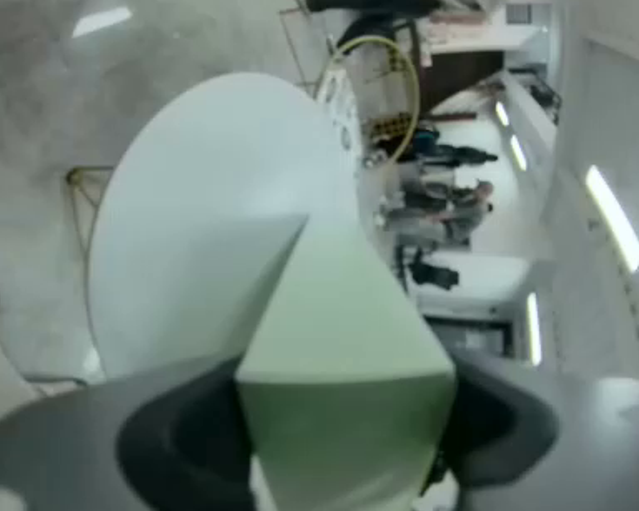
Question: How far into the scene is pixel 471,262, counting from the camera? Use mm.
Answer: 4060

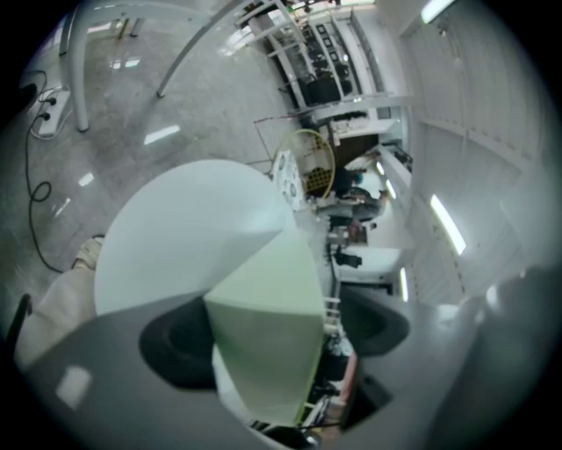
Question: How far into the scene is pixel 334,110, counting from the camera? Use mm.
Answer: 2445

